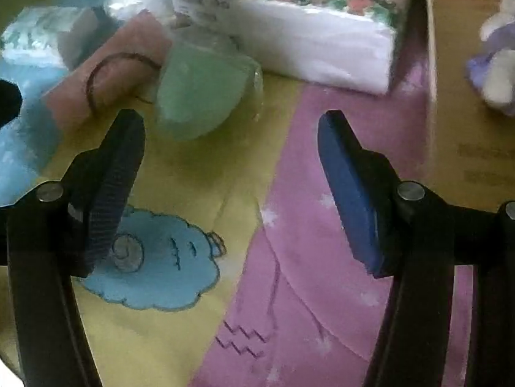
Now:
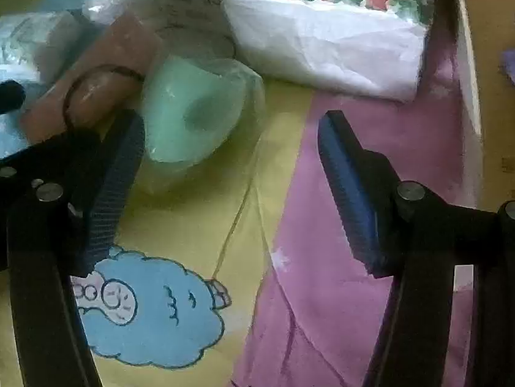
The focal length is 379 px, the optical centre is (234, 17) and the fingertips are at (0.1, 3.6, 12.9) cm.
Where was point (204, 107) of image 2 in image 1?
[210, 92]
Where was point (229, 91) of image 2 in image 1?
[233, 80]
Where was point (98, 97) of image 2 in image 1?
[118, 79]
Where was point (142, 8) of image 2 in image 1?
[158, 8]
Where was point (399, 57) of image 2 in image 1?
[373, 55]
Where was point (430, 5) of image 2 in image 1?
[400, 14]
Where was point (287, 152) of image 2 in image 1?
[279, 131]
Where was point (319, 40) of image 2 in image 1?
[309, 39]
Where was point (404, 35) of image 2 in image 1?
[377, 36]
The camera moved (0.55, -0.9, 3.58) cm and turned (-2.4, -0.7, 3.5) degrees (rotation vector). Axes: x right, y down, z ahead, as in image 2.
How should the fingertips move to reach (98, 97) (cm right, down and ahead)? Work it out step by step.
In image 1: (118, 79)
Lens distortion: too large to triangulate
Depth by eye ≈ 18.4 cm
Right of the camera ≈ -7.0 cm
Down from the camera ≈ 4.1 cm
From the fingertips = (right, down, depth) - fingertips = (-7.0, 4.1, 18.4) - (0.1, 3.6, 12.9) = (-7.1, 0.5, 5.5) cm
Between the fingers? no
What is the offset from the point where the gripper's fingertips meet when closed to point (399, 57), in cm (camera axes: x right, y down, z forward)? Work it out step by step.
In image 1: (373, 55)
Lens distortion: noticeable, but triangulation still works here
With the camera's turn undone = (373, 55) rotated by (2.4, 0.7, -3.5) degrees = (379, 30)
Disparity in y = 30 - 57 = -27 px
Pixels from centre = 30 - 17 = 13 px
Depth = (focal length · move down - pixels from centre · move ahead) / disparity = (379 · (-0.9) - 13 · 3.58) / (-27) = (-341.1 - 46.54) / (-27) = -387.64 / (-27) = 14.4 cm
Right of the camera ≈ 6.8 cm
Down from the camera ≈ 1.6 cm
From the fingertips = (right, down, depth) - fingertips = (6.8, 1.6, 14.4) - (0.1, 3.6, 12.9) = (6.7, -2.0, 1.5) cm
Between the fingers? no
